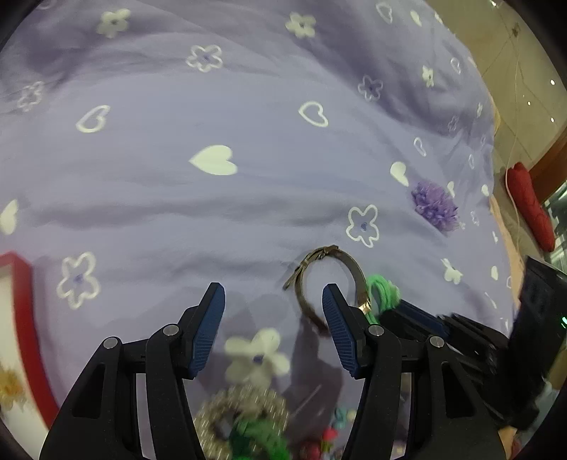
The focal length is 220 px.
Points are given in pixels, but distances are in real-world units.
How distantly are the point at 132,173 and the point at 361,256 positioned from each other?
201mm

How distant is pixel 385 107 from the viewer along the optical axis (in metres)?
0.28

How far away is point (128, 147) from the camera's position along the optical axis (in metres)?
0.15

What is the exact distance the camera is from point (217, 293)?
0.356 feet

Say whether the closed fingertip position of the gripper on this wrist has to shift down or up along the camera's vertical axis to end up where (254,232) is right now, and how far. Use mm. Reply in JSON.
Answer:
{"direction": "up", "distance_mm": 35}

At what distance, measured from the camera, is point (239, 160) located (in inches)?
6.81

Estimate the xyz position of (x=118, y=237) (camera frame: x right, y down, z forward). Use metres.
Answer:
(-0.112, 0.003, 0.128)

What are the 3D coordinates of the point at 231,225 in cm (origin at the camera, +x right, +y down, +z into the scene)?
(-3.0, -0.5, 15.2)

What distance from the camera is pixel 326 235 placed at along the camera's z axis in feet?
0.56

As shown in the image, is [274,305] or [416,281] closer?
[274,305]

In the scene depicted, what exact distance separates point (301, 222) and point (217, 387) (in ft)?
0.44

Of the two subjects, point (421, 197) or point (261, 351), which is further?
point (421, 197)

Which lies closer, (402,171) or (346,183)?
(346,183)

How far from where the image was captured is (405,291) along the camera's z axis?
17.2 centimetres

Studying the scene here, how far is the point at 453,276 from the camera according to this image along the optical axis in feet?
0.63

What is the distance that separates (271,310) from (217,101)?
0.649 feet

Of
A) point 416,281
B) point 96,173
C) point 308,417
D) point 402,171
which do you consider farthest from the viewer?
point 402,171

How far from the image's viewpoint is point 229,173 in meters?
0.17

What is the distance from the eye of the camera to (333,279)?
0.16 meters

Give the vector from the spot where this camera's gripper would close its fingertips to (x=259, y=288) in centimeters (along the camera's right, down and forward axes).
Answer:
(-0.9, 0.3, 1.1)

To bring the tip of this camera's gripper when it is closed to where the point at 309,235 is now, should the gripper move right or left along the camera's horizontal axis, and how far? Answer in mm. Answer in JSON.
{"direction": "right", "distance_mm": 28}

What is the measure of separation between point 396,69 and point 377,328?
373 mm

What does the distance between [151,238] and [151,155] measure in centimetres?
7.0

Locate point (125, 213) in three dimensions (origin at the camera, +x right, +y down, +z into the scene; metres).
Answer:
(-0.109, -0.014, 0.134)

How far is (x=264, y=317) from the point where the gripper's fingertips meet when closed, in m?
0.02

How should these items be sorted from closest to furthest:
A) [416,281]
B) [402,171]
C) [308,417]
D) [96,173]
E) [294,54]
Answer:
[308,417] → [96,173] → [416,281] → [294,54] → [402,171]

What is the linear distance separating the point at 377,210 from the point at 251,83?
19.6 centimetres
